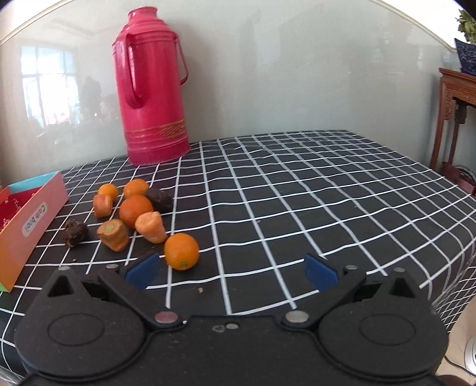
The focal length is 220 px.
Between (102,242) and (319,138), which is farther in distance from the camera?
(319,138)

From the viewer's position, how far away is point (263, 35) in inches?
18.35

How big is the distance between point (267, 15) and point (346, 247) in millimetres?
601

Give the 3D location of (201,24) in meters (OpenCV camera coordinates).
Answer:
(-0.080, -0.452, 0.427)

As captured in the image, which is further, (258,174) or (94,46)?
(94,46)

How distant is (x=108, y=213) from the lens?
263mm

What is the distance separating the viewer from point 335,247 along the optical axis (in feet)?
0.631

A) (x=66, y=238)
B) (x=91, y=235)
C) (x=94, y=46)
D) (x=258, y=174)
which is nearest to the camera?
(x=66, y=238)

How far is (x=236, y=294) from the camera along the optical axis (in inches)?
6.26

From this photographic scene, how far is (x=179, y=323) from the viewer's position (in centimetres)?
5.4

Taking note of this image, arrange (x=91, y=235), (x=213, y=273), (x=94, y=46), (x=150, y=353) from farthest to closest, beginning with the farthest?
(x=94, y=46)
(x=91, y=235)
(x=213, y=273)
(x=150, y=353)

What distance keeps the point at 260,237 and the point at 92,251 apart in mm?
186

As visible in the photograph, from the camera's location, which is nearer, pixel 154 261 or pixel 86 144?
pixel 154 261

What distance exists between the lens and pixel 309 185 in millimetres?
307

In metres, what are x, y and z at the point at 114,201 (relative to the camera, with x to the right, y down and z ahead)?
(-0.181, 0.000, 0.304)

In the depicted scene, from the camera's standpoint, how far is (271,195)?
289mm

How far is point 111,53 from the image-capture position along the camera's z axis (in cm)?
41.5

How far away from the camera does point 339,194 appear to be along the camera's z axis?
0.277 metres

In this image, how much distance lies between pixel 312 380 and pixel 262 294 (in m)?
0.128

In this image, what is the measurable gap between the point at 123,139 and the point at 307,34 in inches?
23.55

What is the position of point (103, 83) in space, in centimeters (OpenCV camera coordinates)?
(-33.7, -30.9, 44.8)

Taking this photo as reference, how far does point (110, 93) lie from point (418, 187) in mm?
709

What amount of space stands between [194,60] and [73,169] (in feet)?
1.399
